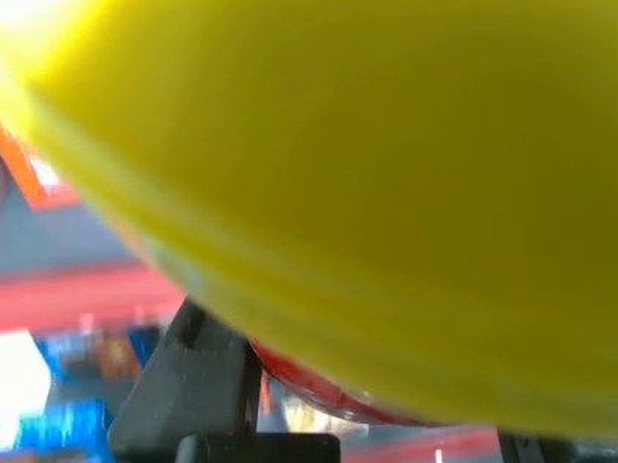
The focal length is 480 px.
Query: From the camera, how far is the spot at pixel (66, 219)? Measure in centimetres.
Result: 33.6
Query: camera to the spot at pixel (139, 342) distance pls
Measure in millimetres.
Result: 613
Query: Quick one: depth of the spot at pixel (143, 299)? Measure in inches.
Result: 12.0
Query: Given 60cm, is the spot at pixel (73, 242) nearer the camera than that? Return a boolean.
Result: true
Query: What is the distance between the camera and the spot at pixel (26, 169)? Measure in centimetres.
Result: 32.4
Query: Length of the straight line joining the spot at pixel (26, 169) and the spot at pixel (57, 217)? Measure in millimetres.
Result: 37
